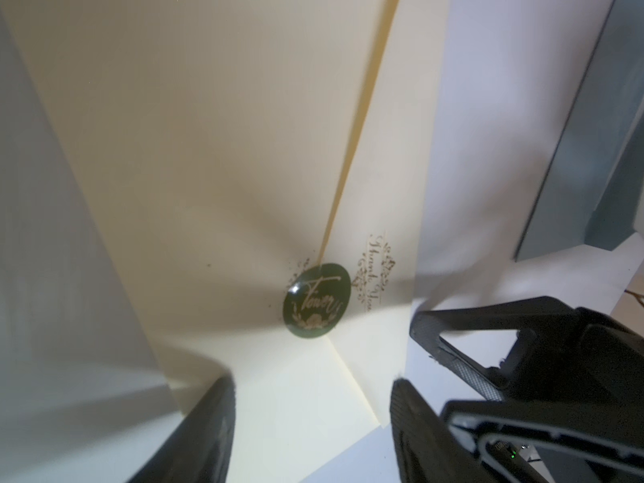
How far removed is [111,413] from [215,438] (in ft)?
0.114

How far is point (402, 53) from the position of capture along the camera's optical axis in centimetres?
8.3

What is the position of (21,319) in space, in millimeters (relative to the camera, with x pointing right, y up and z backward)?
(-71, -17, -61)

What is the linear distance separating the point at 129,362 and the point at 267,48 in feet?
0.295

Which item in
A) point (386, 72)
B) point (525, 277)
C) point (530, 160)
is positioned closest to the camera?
point (386, 72)

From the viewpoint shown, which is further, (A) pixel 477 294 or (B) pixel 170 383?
(A) pixel 477 294

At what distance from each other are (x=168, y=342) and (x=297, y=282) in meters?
0.044

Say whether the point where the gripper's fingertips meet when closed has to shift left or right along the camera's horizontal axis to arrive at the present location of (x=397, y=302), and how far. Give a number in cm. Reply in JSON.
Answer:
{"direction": "right", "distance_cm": 4.0}

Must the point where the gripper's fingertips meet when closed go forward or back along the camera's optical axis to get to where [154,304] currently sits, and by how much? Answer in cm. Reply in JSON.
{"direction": "back", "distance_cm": 2.0}

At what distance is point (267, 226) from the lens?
0.084 meters

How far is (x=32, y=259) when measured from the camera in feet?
0.190

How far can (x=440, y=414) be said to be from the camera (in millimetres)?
115

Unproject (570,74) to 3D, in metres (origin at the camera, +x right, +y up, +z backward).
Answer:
(0.123, 0.078, -0.137)

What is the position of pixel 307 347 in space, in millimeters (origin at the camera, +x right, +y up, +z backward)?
(-6, -42, -113)

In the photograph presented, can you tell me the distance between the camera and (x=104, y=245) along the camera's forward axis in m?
0.064

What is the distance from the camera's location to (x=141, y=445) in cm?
9.1

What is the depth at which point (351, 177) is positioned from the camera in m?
0.092

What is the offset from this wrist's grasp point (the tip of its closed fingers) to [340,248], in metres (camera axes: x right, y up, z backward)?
(0.010, 0.048, -0.007)

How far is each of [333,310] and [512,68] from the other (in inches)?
4.60

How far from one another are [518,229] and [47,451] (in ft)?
0.762

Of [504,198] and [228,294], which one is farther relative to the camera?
[504,198]

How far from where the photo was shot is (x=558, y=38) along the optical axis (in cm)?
12.0

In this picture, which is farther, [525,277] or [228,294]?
[525,277]

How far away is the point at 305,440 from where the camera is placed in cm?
13.8

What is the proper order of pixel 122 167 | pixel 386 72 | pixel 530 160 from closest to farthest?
pixel 122 167
pixel 386 72
pixel 530 160

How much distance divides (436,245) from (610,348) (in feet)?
0.329

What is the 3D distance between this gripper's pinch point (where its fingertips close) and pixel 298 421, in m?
0.047
